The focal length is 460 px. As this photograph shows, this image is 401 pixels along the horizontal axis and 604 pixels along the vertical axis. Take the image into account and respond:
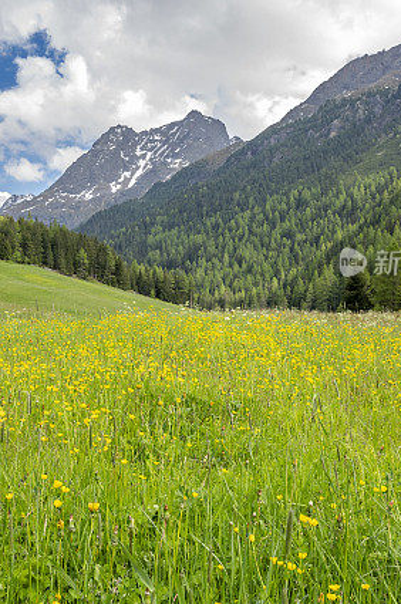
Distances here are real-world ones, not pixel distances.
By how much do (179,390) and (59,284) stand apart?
66214 mm

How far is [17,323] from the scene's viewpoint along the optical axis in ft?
49.4

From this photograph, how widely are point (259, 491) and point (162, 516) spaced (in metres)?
0.93

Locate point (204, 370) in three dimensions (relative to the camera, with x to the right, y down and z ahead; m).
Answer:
(0.04, 1.07, 7.46)

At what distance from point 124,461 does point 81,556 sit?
107cm

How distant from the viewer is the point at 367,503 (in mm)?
3705

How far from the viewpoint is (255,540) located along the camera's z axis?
3229 mm

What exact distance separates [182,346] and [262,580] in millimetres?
6828

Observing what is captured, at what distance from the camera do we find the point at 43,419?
17.1 feet

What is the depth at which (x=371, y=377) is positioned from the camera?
7.80 m

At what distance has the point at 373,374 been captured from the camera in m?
7.97

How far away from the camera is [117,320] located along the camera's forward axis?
14209 millimetres

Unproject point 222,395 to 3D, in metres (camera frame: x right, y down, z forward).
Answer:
(0.27, 1.21, 6.16)

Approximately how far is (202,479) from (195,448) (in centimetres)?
77

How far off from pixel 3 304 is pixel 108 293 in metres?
27.8

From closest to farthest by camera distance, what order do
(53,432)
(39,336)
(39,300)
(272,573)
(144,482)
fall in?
(272,573)
(144,482)
(53,432)
(39,336)
(39,300)

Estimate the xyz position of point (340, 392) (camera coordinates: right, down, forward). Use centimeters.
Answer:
(197, 127, 672)

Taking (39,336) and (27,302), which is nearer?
(39,336)

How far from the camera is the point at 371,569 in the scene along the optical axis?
3.03m

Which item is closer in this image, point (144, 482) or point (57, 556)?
point (57, 556)

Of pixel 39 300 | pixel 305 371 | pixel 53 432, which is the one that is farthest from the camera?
pixel 39 300

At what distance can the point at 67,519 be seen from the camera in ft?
11.4

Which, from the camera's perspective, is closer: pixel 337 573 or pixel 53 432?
pixel 337 573
